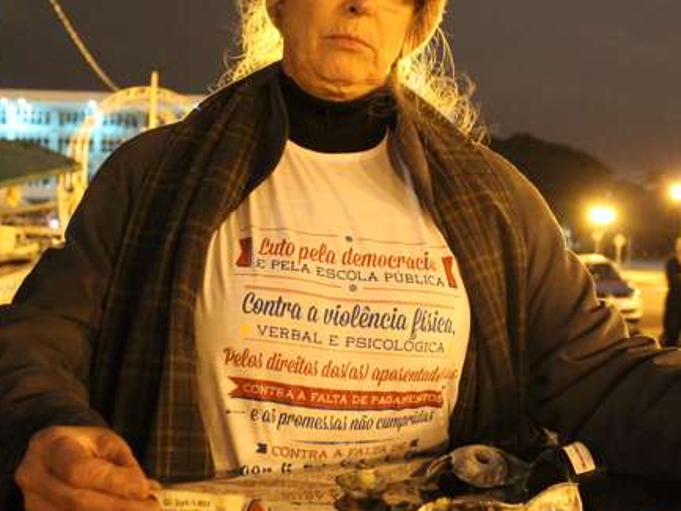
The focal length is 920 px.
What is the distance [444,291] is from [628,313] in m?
17.7

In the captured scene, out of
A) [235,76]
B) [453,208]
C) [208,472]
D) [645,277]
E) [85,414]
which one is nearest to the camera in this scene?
[85,414]

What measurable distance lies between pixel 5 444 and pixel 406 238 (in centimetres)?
87

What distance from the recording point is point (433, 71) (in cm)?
232

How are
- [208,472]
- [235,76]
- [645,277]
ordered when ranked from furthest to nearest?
[645,277] → [235,76] → [208,472]

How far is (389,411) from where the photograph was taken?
1729mm

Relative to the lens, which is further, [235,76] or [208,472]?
[235,76]

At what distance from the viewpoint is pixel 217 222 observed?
1.67 meters

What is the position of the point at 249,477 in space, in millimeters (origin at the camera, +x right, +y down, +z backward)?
(-155, 376, -1551)

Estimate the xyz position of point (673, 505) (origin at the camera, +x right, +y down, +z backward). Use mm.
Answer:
(547, 410, -1502)

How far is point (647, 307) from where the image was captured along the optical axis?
2441 cm

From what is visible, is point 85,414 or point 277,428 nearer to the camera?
point 85,414

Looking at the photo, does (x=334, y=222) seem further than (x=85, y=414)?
Yes

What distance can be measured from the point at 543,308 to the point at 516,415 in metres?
0.23

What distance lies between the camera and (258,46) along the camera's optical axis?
2.21m

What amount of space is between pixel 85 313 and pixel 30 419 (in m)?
0.33

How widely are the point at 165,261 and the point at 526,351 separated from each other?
29.8 inches

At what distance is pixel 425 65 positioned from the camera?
7.47 feet

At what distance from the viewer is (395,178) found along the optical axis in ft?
6.23

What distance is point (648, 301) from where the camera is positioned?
26.9 metres

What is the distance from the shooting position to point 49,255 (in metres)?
1.63

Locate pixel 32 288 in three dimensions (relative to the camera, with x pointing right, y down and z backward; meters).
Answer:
(-0.52, 0.06, -1.55)

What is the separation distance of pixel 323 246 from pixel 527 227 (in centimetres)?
45
